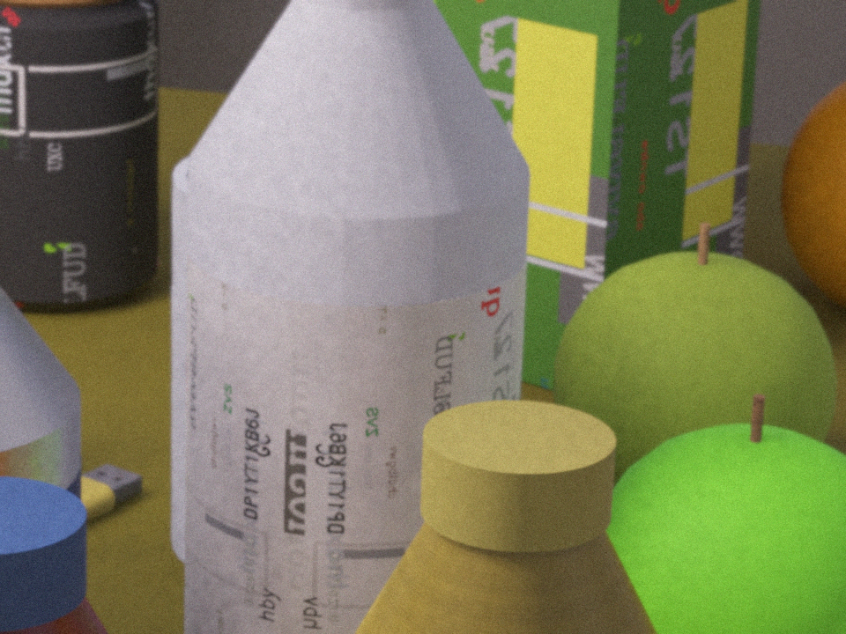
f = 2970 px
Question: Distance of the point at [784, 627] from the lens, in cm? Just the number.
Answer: 61

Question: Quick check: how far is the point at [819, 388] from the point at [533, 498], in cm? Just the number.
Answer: 28

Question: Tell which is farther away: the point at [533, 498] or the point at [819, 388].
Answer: point at [819, 388]

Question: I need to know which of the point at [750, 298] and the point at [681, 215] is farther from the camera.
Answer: point at [681, 215]

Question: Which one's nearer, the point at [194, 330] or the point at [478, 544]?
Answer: point at [478, 544]

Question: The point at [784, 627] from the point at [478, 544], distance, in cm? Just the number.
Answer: 17

